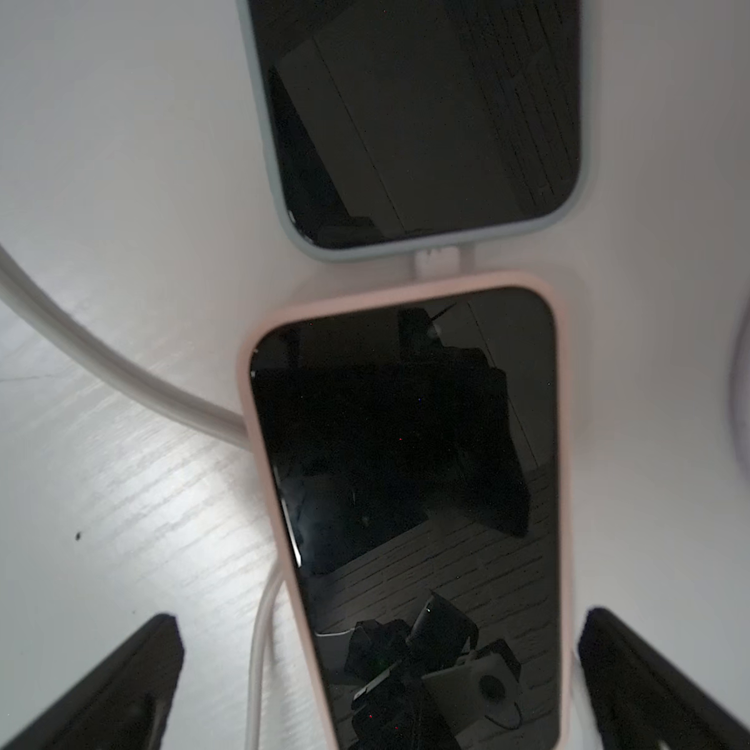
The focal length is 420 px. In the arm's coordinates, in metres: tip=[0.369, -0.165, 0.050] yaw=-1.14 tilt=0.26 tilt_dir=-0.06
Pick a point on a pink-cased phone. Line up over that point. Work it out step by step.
Pink-cased phone: pixel (404, 467)
Going straight down, the gripper lands at: (376, 556)
Error right in the image ≈ 0.008 m
Error up in the image ≈ 0.025 m
Image right, in the arm's axes = (cos(yaw), sin(yaw)) = (cos(-1.14), sin(-1.14)) = (0.418, -0.909)
Image up, in the arm's axes = (-sin(yaw), cos(yaw)) = (0.909, 0.418)
Move = error right × image right + error up × image up = 0.008 × (0.418, -0.909) + 0.025 × (0.909, 0.418) = (0.026, 0.003) m
Goal = tip + move = (0.369, -0.165) + (0.026, 0.003) = (0.395, -0.162) m
Length of the move = √(0.026² + 0.003²) = 0.026 m
Lined up to begin with (within 0.02 m)? 0.026 ≥ 0.02, so no
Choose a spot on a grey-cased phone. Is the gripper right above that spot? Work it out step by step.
Grey-cased phone: pixel (424, 124)
Going straight down, the gripper lands at: (376, 556)
Error right in the image ≈ 0.013 m
Error up in the image ≈ 0.103 m
Image right, in the arm's axes = (cos(yaw), sin(yaw)) = (cos(-1.14), sin(-1.14)) = (0.418, -0.909)
Image up, in the arm's axes = (-sin(yaw), cos(yaw)) = (0.909, 0.418)
Move = error right × image right + error up × image up = 0.013 × (0.418, -0.909) + 0.103 × (0.909, 0.418) = (0.099, 0.031) m
Goal = tip + move = (0.369, -0.165) + (0.099, 0.031) = (0.468, -0.134) m
Length of the move = √(0.099² + 0.031²) = 0.104 m
Lined up (within 0.02 m)? 0.104 ≥ 0.02, so no
